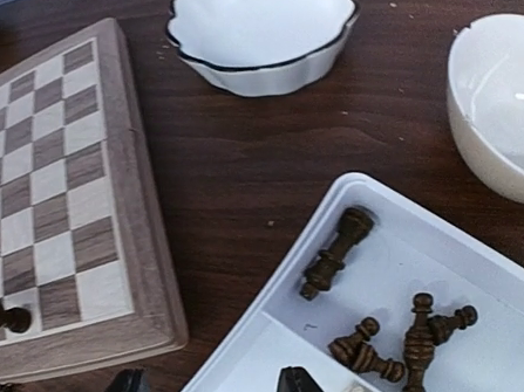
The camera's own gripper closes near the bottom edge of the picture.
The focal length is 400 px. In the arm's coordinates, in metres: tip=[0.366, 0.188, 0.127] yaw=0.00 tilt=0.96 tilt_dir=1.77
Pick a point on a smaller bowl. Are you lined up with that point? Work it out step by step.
Smaller bowl: at (510, 90)
Spot straight below the gripper: (274, 383)
Gap right in the image ~ 0.177 m
Gap up in the image ~ 0.147 m
Image right, in the arm's axes = (cos(yaw), sin(yaw)) = (cos(0.00), sin(0.00)) = (1.000, 0.000)
Image up, in the arm's axes = (-sin(yaw), cos(yaw)) = (0.000, 1.000)
Move = gap right * image right + gap up * image up = 0.177 * (1.000, 0.000) + 0.147 * (0.000, 1.000) = (0.177, 0.147) m
Target = tip + move = (0.366, 0.188) + (0.177, 0.147) = (0.543, 0.335) m
Distance to move = sqrt(0.177**2 + 0.147**2) = 0.230 m
Lined up (within 0.02 m)? 0.230 >= 0.02, so no
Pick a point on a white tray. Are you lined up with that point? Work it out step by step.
White tray: at (499, 383)
Spot straight below the gripper: (274, 383)
Gap right in the image ~ 0.123 m
Gap up in the image ~ -0.020 m
Image right, in the arm's axes = (cos(yaw), sin(yaw)) = (cos(0.00), sin(0.00)) = (1.000, 0.000)
Image up, in the arm's axes = (-sin(yaw), cos(yaw)) = (0.000, 1.000)
Move = gap right * image right + gap up * image up = 0.123 * (1.000, 0.000) + (-0.020) * (0.000, 1.000) = (0.123, -0.020) m
Target = tip + move = (0.366, 0.188) + (0.123, -0.020) = (0.489, 0.168) m
Distance to move = sqrt(0.123**2 + (-0.020)**2) = 0.125 m
Lined up (within 0.02 m)? 0.125 >= 0.02, so no
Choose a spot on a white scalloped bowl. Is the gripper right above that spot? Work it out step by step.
White scalloped bowl: at (260, 23)
Spot straight below the gripper: (274, 383)
Gap right in the image ~ 0.016 m, ignoring height (the point only appears left of the landing spot because of the viewpoint)
Gap up in the image ~ 0.261 m
Image right, in the arm's axes = (cos(yaw), sin(yaw)) = (cos(0.00), sin(0.00)) = (1.000, 0.000)
Image up, in the arm's axes = (-sin(yaw), cos(yaw)) = (0.000, 1.000)
Move = gap right * image right + gap up * image up = 0.016 * (1.000, 0.000) + 0.261 * (0.000, 1.000) = (0.016, 0.261) m
Target = tip + move = (0.366, 0.188) + (0.016, 0.261) = (0.382, 0.449) m
Distance to move = sqrt(0.016**2 + 0.261**2) = 0.261 m
Lined up (within 0.02 m)? 0.261 >= 0.02, so no
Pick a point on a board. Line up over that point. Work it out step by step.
Board: at (24, 205)
Spot straight below the gripper: (274, 383)
Gap right in the image ~ -0.163 m
Gap up in the image ~ 0.117 m
Image right, in the arm's axes = (cos(yaw), sin(yaw)) = (cos(0.00), sin(0.00)) = (1.000, 0.000)
Image up, in the arm's axes = (-sin(yaw), cos(yaw)) = (0.000, 1.000)
Move = gap right * image right + gap up * image up = -0.163 * (1.000, 0.000) + 0.117 * (0.000, 1.000) = (-0.163, 0.117) m
Target = tip + move = (0.366, 0.188) + (-0.163, 0.117) = (0.203, 0.305) m
Distance to move = sqrt((-0.163)**2 + 0.117**2) = 0.201 m
Lined up already (within 0.02 m)? 0.201 >= 0.02, so no
